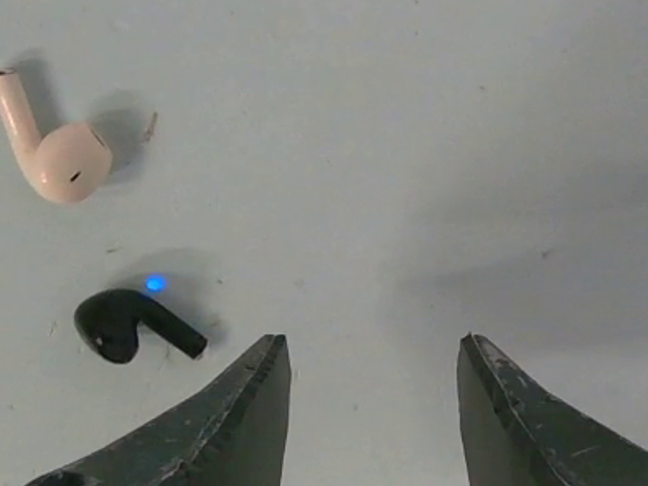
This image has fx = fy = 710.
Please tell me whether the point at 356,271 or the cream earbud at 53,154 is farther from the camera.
the point at 356,271
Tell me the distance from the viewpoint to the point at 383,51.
17.2 cm
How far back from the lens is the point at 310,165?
17.5 cm
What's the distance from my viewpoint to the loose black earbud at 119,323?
17.3 cm
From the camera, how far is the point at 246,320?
18.2 cm
